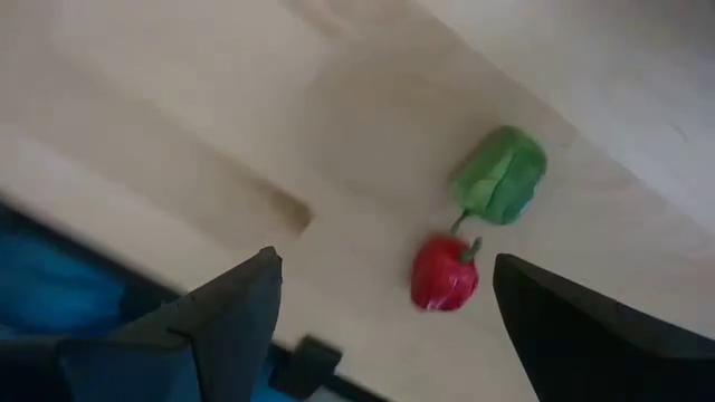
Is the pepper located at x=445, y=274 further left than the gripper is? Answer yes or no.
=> no
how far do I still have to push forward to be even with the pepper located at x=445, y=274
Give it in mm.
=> Roughly 36 millimeters.
